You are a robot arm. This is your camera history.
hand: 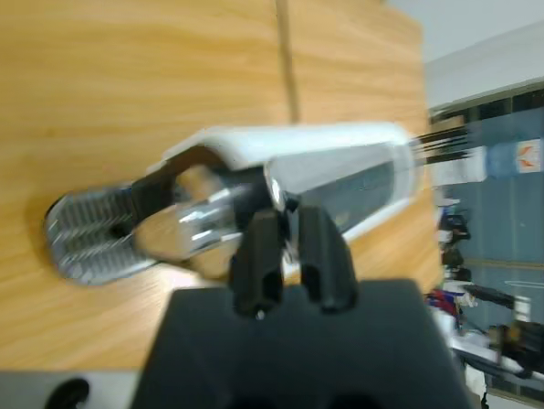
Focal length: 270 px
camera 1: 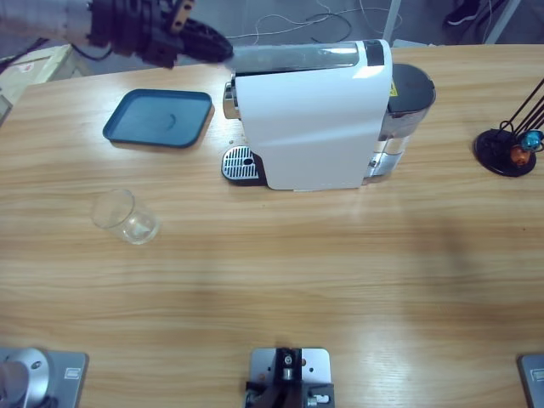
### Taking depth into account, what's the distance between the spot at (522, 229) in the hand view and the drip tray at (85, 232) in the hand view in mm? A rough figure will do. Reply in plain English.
The distance separating the spot at (522, 229) in the hand view and the drip tray at (85, 232) in the hand view is roughly 3044mm.

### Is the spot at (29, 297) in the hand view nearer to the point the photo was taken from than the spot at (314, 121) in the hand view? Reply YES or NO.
YES

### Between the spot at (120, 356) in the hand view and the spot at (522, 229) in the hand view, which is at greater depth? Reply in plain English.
When the spot at (120, 356) in the hand view and the spot at (522, 229) in the hand view are compared by camera distance, the farther is the spot at (522, 229) in the hand view.

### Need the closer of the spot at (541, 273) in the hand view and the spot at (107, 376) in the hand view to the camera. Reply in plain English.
Of the spot at (107, 376) in the hand view and the spot at (541, 273) in the hand view, the one nearer the lens is the spot at (107, 376) in the hand view.

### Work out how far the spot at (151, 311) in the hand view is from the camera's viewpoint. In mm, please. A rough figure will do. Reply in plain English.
The spot at (151, 311) in the hand view lies at roughly 300mm from the camera.

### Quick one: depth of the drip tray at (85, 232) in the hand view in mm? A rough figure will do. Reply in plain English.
The z-distance from the camera to the drip tray at (85, 232) in the hand view is 244mm.

